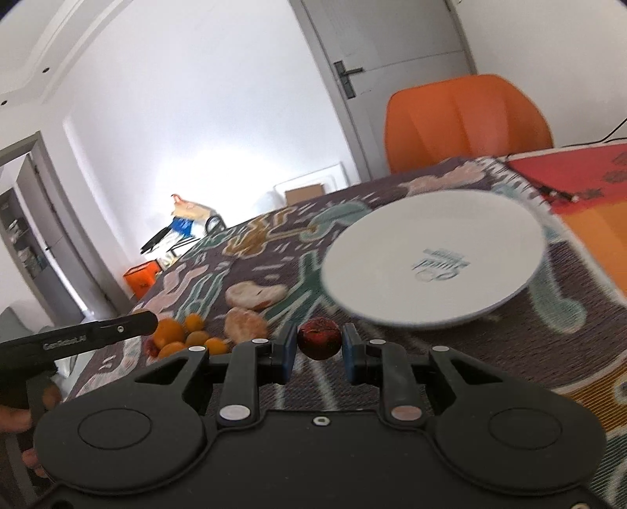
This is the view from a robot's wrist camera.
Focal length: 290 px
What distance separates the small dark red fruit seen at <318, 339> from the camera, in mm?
About 122 millimeters.
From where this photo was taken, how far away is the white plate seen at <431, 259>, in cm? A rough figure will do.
About 27 centimeters.
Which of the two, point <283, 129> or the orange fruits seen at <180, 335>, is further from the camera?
Point <283, 129>.
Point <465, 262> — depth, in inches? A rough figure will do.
About 10 inches.
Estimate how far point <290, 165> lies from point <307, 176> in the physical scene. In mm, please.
About 133 millimeters.
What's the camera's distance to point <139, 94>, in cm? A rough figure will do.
About 157 centimeters.
